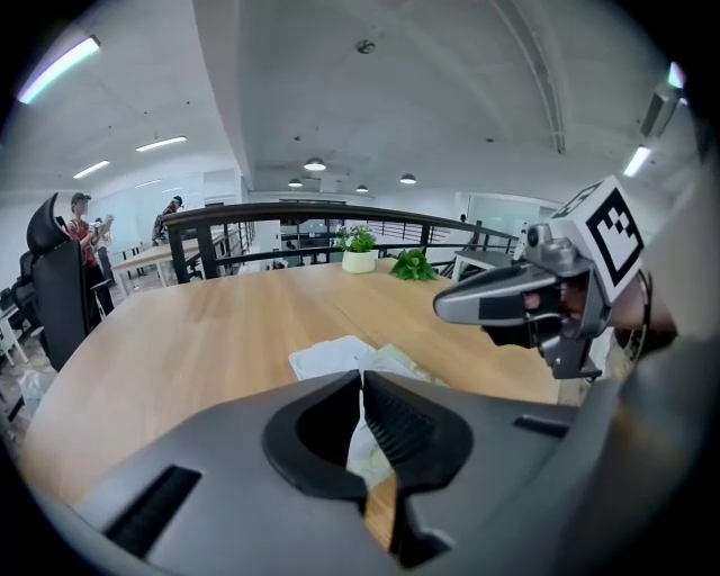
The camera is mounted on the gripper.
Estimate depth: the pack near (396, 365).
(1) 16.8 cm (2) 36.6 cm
1
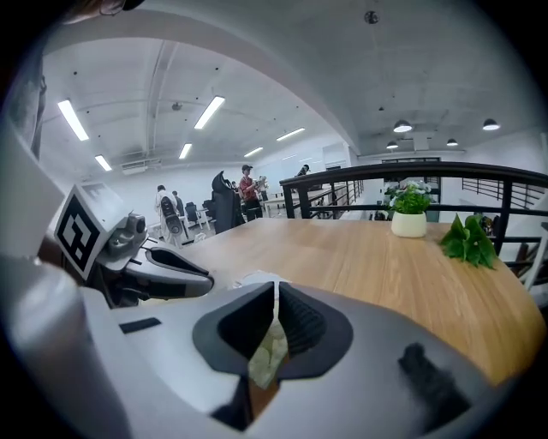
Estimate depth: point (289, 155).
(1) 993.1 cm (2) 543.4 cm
2
